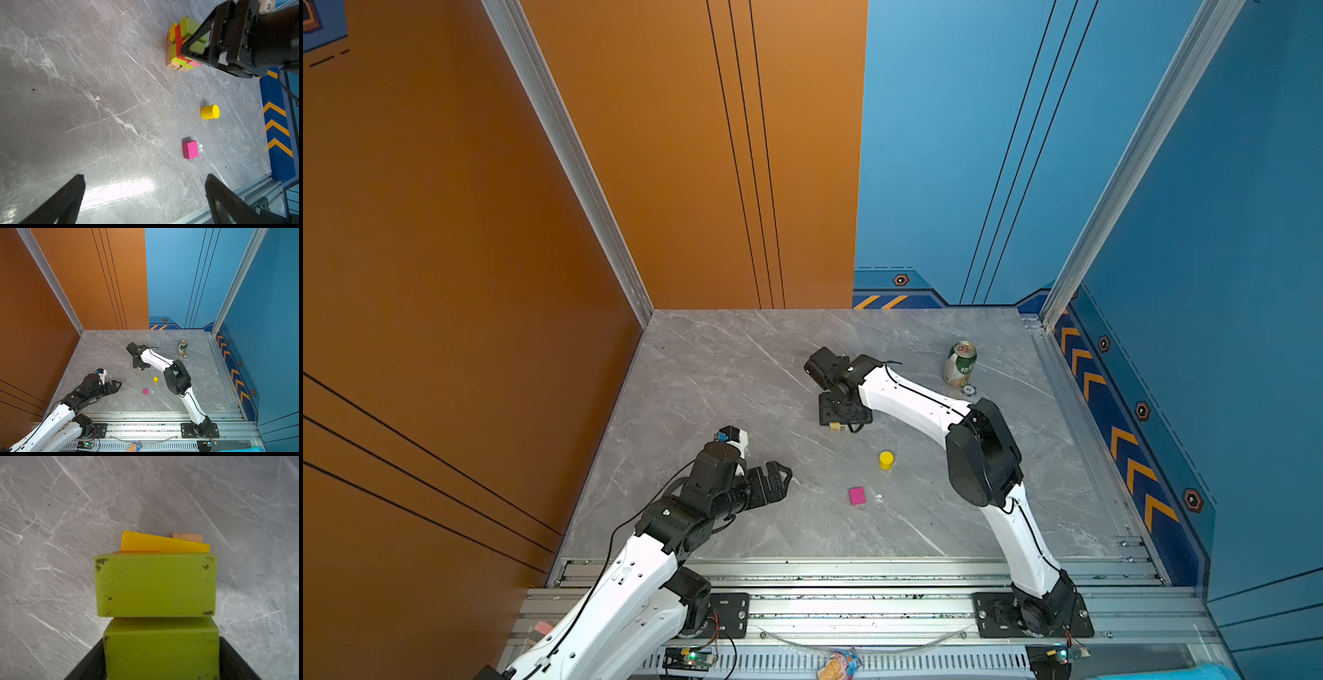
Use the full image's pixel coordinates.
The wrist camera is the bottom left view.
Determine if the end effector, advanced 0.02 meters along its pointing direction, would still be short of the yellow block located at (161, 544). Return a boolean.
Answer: true
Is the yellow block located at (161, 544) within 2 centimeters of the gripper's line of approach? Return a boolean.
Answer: false
